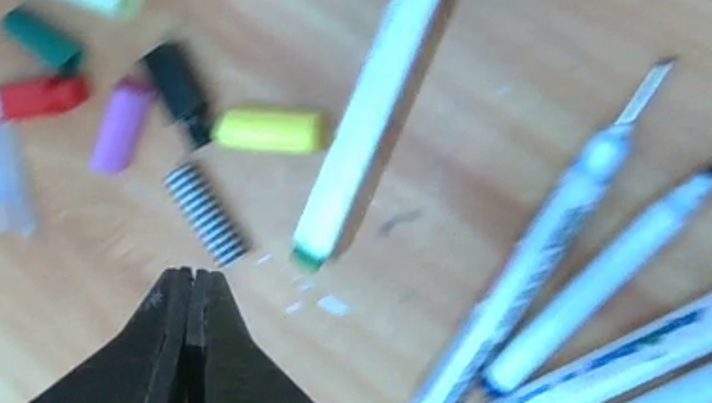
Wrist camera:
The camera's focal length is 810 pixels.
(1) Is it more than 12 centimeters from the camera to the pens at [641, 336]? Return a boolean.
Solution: true
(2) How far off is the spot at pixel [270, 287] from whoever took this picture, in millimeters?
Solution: about 264 millimeters
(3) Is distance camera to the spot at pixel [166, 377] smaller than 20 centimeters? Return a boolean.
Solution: true
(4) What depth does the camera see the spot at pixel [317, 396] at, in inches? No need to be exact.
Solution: about 11 inches
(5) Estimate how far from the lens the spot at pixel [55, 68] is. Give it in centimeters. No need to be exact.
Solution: about 26 centimeters
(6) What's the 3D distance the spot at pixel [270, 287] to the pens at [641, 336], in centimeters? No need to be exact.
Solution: about 11 centimeters
